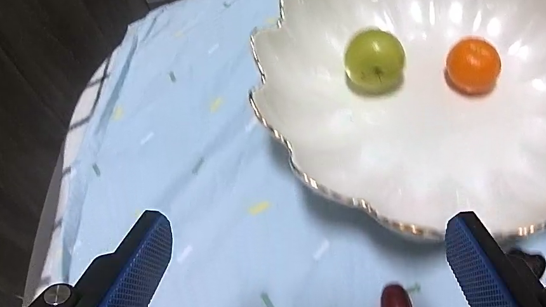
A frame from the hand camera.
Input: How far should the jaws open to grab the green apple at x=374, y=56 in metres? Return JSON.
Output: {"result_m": 0.047}
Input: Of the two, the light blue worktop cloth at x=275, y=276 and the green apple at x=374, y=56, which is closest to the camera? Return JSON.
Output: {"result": "light blue worktop cloth"}
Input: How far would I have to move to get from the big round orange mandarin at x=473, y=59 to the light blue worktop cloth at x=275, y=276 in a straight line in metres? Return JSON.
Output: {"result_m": 0.215}
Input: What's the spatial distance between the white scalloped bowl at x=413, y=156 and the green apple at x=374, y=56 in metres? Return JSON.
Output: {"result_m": 0.080}
